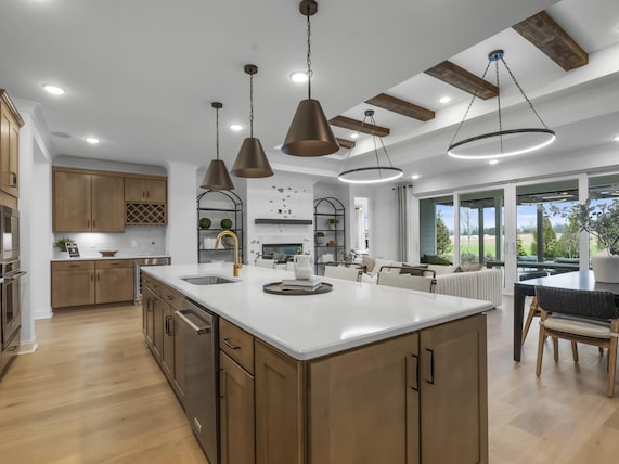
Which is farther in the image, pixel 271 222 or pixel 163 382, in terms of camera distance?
pixel 271 222

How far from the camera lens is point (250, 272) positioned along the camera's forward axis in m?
3.18

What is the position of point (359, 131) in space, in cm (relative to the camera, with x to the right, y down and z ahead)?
(78, -157, 520)

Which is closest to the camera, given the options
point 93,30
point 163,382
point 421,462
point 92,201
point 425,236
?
point 421,462

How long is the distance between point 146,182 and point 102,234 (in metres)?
1.23

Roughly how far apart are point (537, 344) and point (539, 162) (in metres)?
3.70

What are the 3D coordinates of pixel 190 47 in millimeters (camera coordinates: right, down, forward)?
(-900, -1392, 2467)

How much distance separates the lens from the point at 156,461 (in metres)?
1.76

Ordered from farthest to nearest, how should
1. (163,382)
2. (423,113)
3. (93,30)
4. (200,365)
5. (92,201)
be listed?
(92,201) → (423,113) → (163,382) → (93,30) → (200,365)

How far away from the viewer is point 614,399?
2.38 m

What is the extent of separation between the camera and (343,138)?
5.75 m

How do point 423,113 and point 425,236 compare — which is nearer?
point 423,113

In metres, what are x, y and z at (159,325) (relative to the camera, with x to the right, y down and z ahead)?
(-1.26, 0.79, 2.76)

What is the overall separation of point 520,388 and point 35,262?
19.9 feet

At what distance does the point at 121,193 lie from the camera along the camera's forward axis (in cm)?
575

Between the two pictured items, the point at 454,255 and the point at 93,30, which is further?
the point at 454,255

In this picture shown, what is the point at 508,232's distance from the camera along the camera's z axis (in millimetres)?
6458

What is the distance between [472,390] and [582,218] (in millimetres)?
2564

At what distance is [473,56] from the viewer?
3243 mm

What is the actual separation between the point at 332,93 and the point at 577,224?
274 centimetres

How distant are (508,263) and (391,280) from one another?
5.20 meters

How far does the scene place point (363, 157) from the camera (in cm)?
644

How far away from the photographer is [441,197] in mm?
8081
